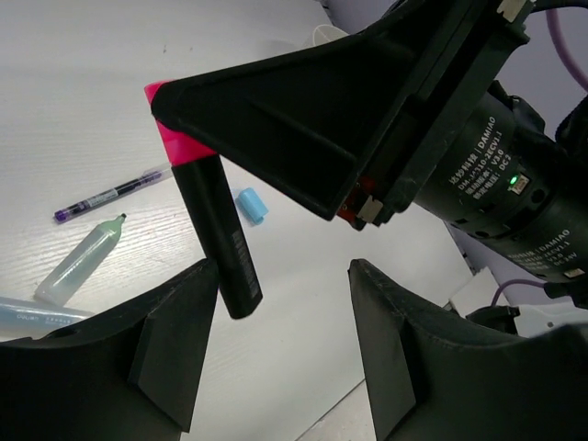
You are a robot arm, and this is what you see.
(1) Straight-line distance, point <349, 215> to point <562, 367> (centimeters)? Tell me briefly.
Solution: About 11.0cm, straight-line.
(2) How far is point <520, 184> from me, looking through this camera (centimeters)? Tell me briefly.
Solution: Looks like 14.4cm.
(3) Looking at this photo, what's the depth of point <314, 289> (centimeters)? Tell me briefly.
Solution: It's 46.8cm away.
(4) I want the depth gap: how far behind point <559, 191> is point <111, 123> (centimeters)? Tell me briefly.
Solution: by 24.6cm
